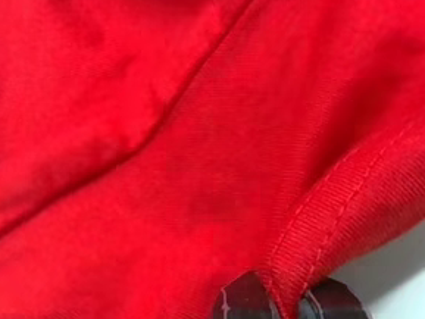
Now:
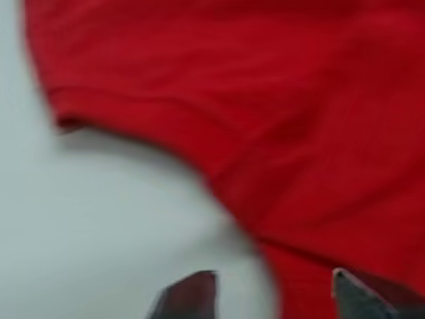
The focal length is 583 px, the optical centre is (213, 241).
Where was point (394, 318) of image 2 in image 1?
on the gripper
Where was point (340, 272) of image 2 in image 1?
on the gripper
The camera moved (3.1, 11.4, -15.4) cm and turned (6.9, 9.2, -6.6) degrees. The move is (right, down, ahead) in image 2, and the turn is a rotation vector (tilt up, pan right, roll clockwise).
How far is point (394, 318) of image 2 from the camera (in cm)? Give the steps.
Match in image 1: it moves with the camera, so can't triangulate
Depth by eye ≈ 7.2 cm
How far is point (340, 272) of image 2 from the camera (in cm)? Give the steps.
Match in image 1: it moves with the camera, so can't triangulate
Depth by eye ≈ 9.9 cm
